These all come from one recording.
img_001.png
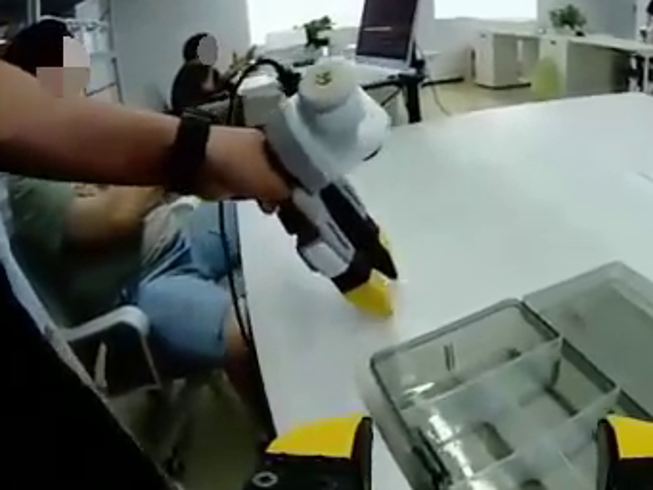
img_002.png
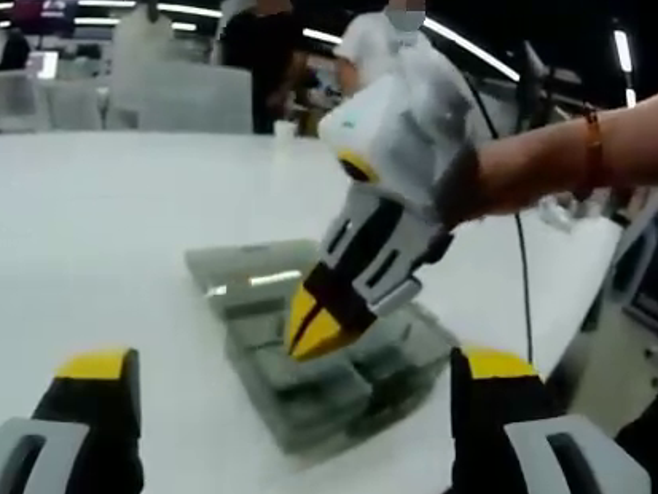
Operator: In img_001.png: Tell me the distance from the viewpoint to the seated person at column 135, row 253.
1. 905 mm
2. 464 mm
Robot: 1
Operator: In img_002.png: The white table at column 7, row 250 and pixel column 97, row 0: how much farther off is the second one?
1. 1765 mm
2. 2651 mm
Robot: 2
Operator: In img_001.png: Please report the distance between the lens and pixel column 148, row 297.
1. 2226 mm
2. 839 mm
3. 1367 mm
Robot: 2
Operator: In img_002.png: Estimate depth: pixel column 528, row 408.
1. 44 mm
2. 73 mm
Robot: 2
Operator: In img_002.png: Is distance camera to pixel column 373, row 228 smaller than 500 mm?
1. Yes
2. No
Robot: 1
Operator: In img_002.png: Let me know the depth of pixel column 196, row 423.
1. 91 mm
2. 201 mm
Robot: 2
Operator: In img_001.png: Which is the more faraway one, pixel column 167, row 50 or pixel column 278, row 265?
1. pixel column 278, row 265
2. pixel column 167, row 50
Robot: 2
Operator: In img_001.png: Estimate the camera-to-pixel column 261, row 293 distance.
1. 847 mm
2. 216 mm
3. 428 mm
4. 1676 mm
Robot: 3
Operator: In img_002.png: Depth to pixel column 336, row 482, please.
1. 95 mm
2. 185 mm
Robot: 2
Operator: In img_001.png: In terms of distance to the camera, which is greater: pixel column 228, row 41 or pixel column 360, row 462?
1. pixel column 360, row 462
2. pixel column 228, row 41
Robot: 2
